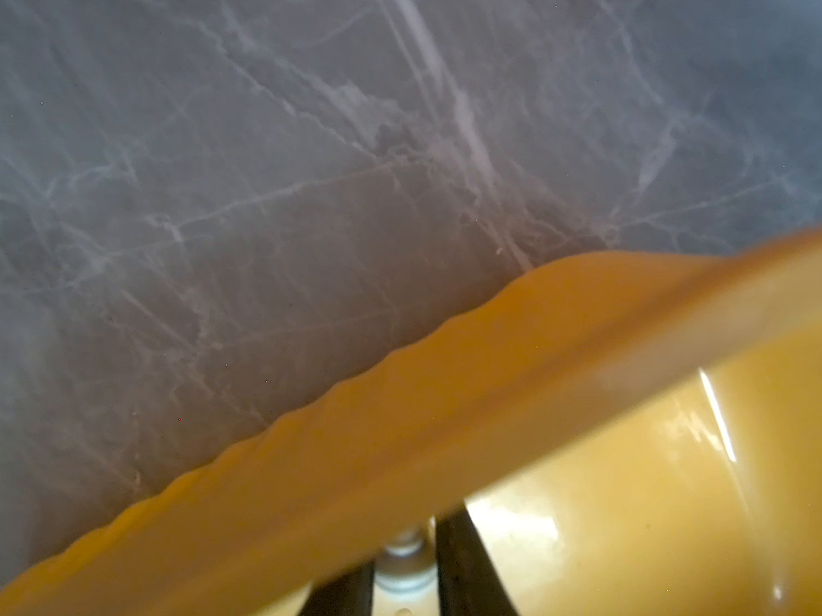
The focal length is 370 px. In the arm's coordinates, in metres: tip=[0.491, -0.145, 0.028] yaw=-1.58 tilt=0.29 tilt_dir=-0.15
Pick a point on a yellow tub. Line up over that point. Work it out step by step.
Yellow tub: pixel (712, 463)
Where the gripper would land: (402, 474)
Gap right in the image ≈ 0.087 m
Gap up in the image ≈ 0.005 m
Image right, in the arm's axes = (cos(yaw), sin(yaw)) = (cos(-1.58), sin(-1.58)) = (-0.009, -1.000)
Image up, in the arm's axes = (-sin(yaw), cos(yaw)) = (1.000, -0.009)
Move = gap right × image right + gap up × image up = 0.087 × (-0.009, -1.000) + 0.005 × (1.000, -0.009) = (0.004, -0.087) m
Goal = tip + move = (0.491, -0.145) + (0.004, -0.087) = (0.495, -0.232) m
Length of the move = √(0.004² + (-0.087)²) = 0.087 m
Lined up to begin with (within 0.02 m)? 0.087 ≥ 0.02, so no
